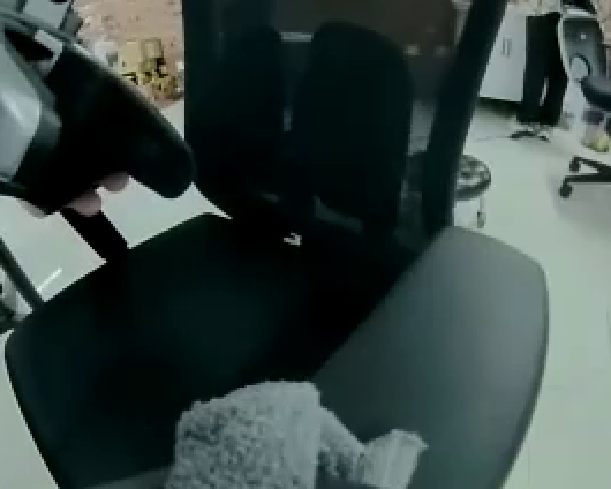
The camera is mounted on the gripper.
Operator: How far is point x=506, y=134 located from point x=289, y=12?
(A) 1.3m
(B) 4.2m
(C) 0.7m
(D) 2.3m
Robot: (D)
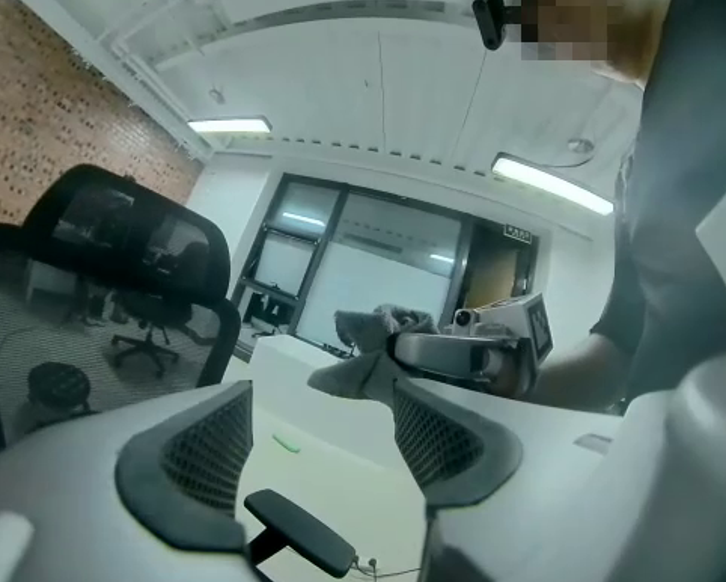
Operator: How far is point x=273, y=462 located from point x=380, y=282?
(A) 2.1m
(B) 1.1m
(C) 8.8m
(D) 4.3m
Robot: (A)
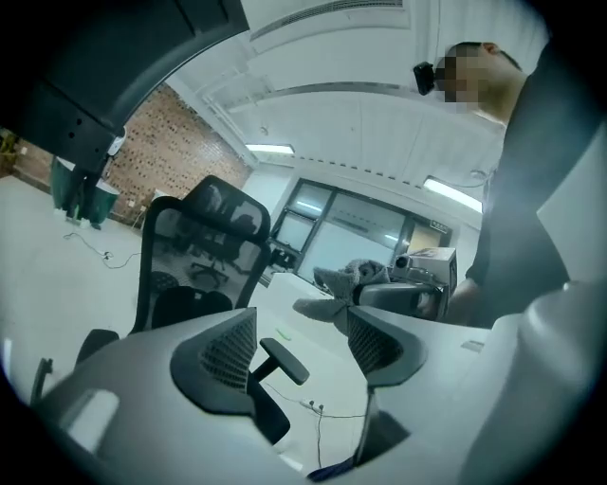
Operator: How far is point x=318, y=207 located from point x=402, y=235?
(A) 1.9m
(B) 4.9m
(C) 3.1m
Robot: (A)
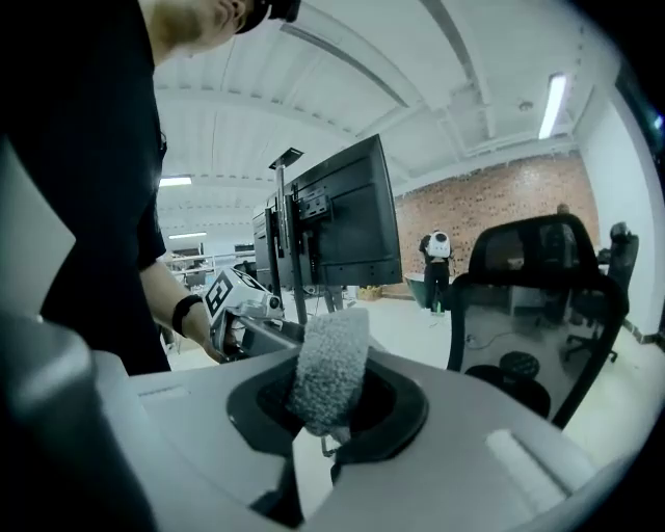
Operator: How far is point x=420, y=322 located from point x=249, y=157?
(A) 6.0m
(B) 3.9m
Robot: (B)
